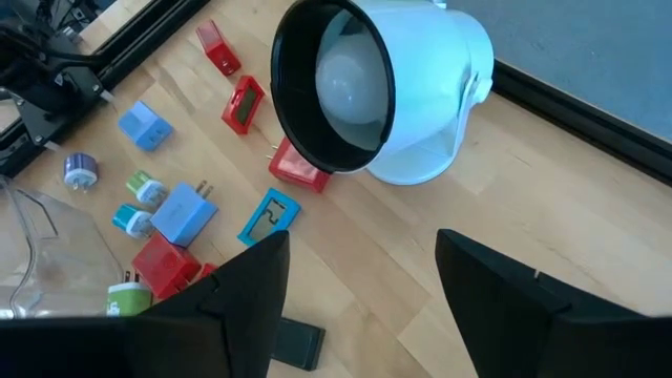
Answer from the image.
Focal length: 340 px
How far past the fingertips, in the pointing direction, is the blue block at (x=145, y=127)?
Looks like 13.0 in.
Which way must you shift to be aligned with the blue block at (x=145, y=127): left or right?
It's left for the blue block at (x=145, y=127).
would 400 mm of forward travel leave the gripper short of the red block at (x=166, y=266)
No
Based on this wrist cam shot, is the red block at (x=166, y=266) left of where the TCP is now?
Yes
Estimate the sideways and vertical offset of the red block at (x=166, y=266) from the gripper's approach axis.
You'd move 7.2 in to the left and 5.5 in down.
